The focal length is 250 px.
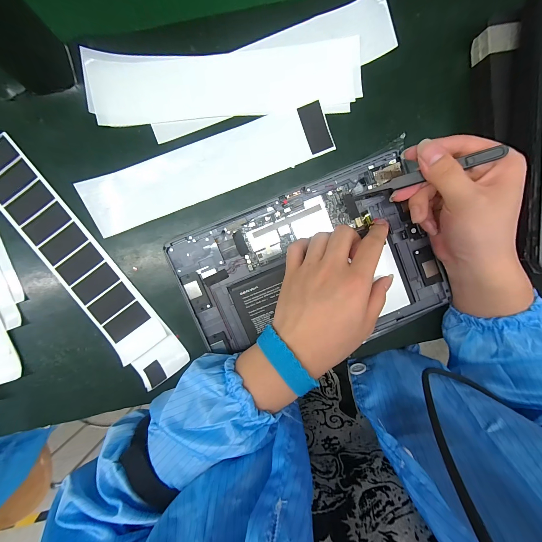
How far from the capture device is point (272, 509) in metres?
0.155

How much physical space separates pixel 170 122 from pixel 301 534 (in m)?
0.355

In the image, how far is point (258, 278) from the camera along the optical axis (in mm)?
256

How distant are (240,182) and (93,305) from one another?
0.213 metres

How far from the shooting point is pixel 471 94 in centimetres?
26.9

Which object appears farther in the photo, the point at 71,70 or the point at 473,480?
the point at 71,70

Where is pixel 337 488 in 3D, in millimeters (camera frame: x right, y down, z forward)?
(54, 176, 200)

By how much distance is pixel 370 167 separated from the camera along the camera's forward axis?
0.833ft

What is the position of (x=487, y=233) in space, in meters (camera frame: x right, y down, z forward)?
(0.170, -0.029, 0.195)

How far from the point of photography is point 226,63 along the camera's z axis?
26.0cm

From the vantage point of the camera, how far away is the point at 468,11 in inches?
10.33

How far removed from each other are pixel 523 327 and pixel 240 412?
25.9 cm

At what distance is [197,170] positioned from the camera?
0.883ft

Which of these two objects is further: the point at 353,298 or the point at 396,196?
the point at 396,196

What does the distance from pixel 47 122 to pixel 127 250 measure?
15.2 cm

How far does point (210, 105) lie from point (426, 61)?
0.237 metres

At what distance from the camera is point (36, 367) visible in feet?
0.932

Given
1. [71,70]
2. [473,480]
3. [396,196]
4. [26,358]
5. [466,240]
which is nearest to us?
[473,480]

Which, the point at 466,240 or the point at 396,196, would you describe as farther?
the point at 396,196

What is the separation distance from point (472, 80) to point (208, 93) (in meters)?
0.282

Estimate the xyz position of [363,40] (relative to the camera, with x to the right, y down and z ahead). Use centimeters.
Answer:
(9.6, -23.8, 25.9)

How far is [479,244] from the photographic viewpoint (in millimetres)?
199

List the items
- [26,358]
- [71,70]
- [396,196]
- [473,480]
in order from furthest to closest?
[26,358]
[71,70]
[396,196]
[473,480]
